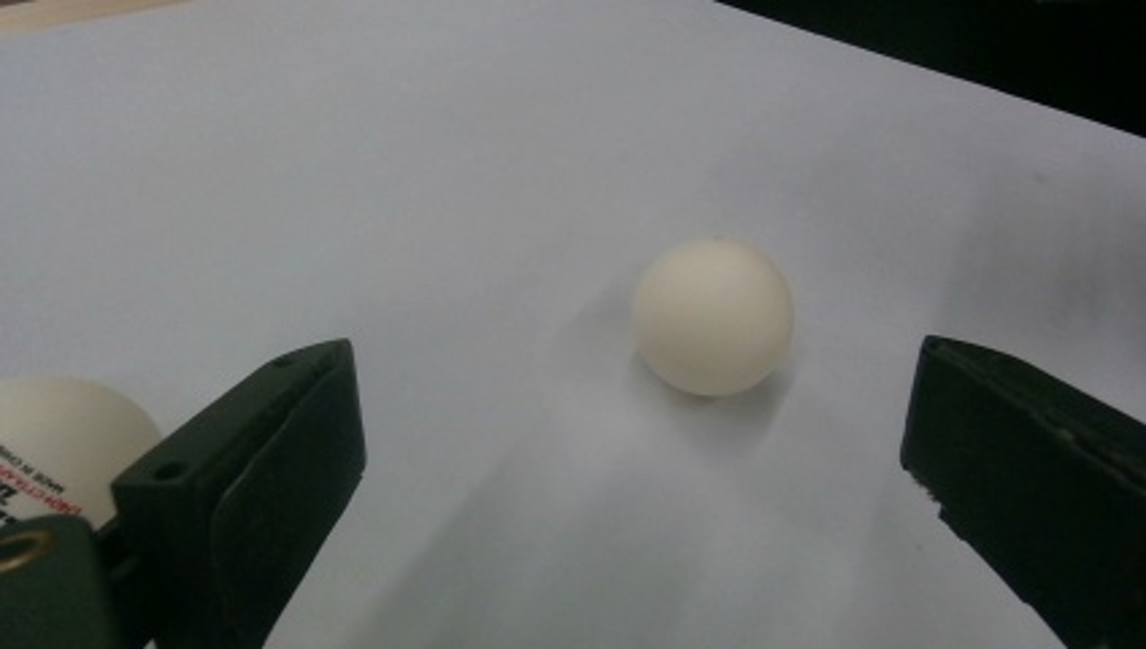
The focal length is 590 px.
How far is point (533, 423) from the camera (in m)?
0.148
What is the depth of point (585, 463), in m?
0.141
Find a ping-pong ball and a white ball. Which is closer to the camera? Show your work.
Ping-pong ball: at (714, 317), depth: about 13.3 cm
White ball: at (77, 431), depth: about 9.7 cm
Compare the depths: 9.7 < 13.3
Answer: white ball
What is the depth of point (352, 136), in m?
0.229
